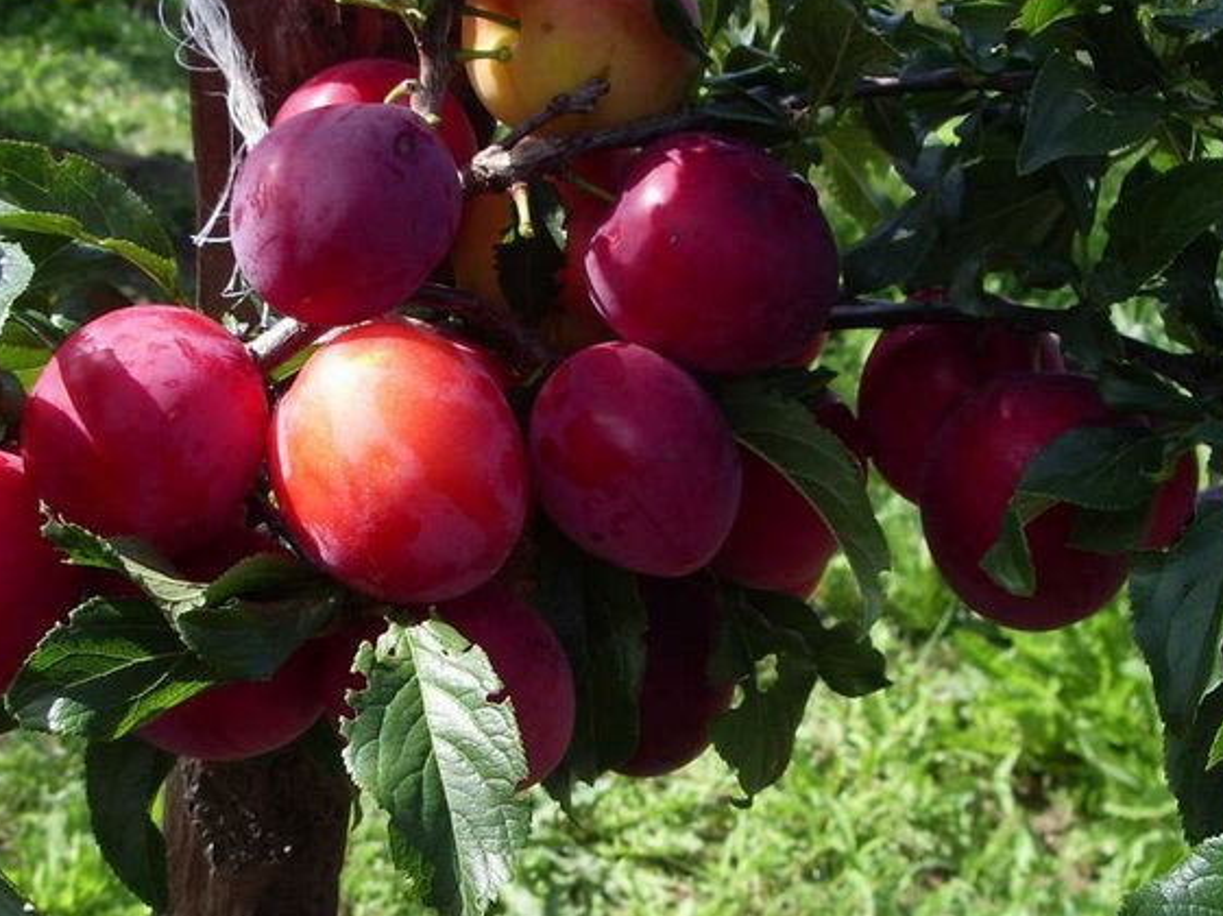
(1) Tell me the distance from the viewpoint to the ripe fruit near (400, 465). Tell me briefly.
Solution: The ripe fruit near (400, 465) sits about 413 millimetres away.
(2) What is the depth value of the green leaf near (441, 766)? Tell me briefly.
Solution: Its depth is about 423 millimetres.
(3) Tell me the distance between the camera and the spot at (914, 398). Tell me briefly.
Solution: Estimated at 484 millimetres.
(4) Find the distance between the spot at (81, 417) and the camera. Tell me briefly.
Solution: That's 419 millimetres.
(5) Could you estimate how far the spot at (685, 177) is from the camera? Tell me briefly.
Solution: It's about 434 millimetres away.
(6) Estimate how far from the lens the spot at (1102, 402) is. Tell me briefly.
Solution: 455 millimetres.
